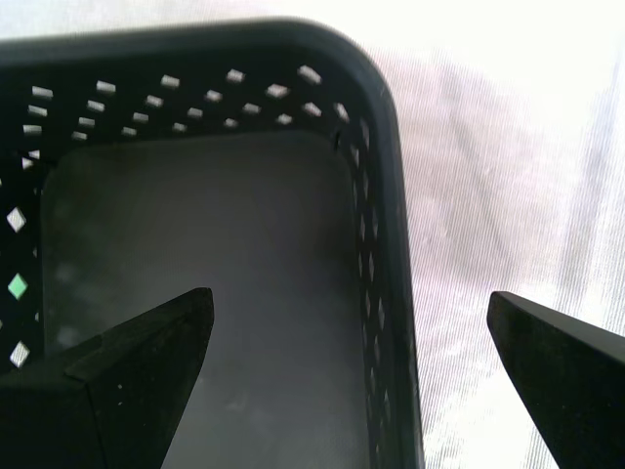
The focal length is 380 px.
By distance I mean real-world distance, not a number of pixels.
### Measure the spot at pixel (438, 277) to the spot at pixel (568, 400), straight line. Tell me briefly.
roughly 6.7 cm

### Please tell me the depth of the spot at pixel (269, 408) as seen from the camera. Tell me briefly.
Approximately 14.0 cm.

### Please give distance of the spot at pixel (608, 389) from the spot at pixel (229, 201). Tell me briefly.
Roughly 12.2 cm in a straight line.

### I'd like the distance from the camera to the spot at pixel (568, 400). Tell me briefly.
Roughly 7.7 cm.

